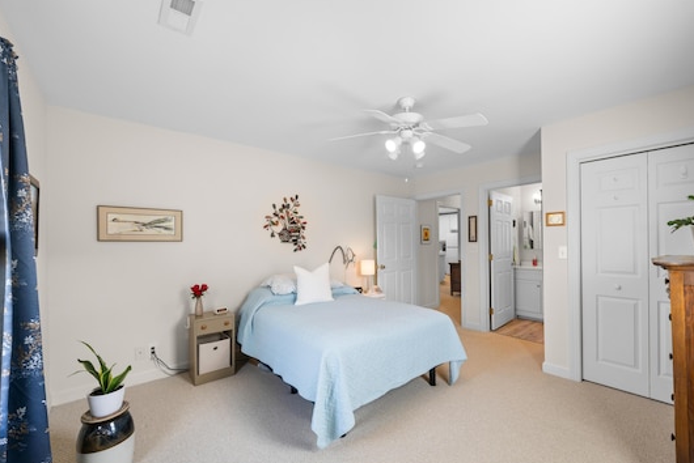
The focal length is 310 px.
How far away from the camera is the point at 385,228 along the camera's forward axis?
487cm

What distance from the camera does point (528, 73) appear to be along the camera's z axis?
211cm

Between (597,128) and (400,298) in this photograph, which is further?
(400,298)

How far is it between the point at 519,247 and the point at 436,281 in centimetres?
157

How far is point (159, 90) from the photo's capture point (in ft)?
8.14

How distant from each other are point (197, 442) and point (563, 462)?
2.27 m

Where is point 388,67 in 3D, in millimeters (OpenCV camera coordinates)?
(278, -1061, 2039)

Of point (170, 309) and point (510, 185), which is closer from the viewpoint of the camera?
point (170, 309)

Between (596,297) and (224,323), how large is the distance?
351cm

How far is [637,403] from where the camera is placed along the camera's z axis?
7.65 ft

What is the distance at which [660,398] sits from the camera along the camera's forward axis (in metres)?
2.35

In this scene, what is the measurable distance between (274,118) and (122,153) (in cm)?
144

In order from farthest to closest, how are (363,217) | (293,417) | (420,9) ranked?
(363,217) → (293,417) → (420,9)

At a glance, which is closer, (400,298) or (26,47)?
(26,47)

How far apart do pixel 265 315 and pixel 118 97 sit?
2133mm

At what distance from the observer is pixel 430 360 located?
253cm

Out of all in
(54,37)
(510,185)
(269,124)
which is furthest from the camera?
(510,185)

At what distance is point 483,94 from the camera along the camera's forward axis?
7.85ft

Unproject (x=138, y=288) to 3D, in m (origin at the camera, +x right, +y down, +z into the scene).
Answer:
(-1.94, 0.54, 3.04)

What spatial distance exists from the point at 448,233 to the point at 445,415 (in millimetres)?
7878

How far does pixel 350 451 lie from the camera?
192 centimetres

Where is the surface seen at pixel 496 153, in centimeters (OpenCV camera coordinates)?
(194, -99, 392)

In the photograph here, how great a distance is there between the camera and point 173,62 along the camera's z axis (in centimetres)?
209
